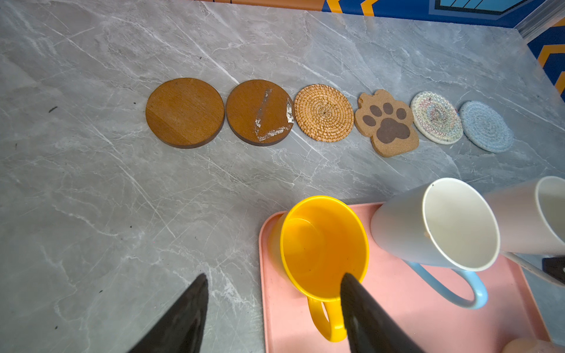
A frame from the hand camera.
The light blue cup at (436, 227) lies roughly 10.0 inches from the fingertips.
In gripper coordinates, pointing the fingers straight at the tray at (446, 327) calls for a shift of 8.9 inches right and 7.8 inches down.
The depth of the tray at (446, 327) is 10.2 inches.
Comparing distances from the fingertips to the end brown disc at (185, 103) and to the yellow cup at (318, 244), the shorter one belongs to the yellow cup.
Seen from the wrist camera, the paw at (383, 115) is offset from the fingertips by 7.7 inches right.
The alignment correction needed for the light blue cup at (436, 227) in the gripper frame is 8.0 inches right and 3.1 inches down.
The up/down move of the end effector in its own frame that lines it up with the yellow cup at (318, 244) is 4.2 inches down.
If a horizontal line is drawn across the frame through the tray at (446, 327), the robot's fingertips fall above it.
